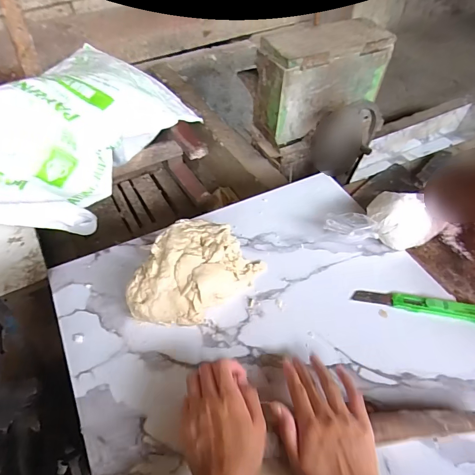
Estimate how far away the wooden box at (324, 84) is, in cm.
100.5
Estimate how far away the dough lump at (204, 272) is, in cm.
49.9
